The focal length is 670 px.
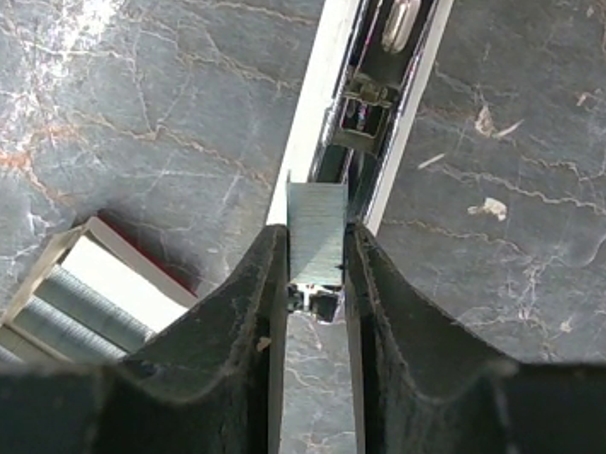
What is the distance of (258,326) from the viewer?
9.4 cm

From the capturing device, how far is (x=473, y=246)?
0.192 meters

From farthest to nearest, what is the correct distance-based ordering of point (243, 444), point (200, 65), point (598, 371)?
point (200, 65), point (243, 444), point (598, 371)

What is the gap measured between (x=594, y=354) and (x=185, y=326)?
0.156 metres

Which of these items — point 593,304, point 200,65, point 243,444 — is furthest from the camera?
point 593,304

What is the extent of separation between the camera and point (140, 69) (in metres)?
0.173

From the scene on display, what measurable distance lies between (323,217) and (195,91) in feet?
0.179

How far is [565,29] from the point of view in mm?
165

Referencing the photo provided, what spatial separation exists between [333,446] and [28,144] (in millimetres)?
133

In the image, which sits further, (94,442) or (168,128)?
(168,128)

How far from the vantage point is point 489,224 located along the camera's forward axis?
0.619 feet

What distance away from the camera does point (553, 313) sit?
0.200 meters

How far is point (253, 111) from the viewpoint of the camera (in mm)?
177

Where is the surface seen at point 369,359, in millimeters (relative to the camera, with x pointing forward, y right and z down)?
(93, 9, 18)

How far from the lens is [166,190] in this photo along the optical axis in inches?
7.39

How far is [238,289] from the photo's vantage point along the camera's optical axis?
10.8 centimetres

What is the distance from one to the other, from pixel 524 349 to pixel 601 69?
87mm

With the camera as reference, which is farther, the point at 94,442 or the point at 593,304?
the point at 593,304

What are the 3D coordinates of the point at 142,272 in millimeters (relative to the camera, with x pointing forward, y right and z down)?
(186, -44, 12)

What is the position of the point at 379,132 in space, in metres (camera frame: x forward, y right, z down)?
(0.149, 0.017, -0.021)

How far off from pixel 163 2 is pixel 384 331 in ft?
0.373
